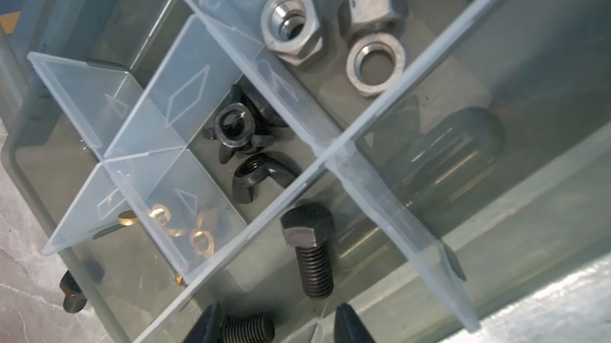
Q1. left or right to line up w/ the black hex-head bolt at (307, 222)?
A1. My answer: right.

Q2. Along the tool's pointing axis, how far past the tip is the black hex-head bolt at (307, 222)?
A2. Approx. 4cm.

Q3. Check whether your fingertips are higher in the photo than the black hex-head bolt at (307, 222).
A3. No.

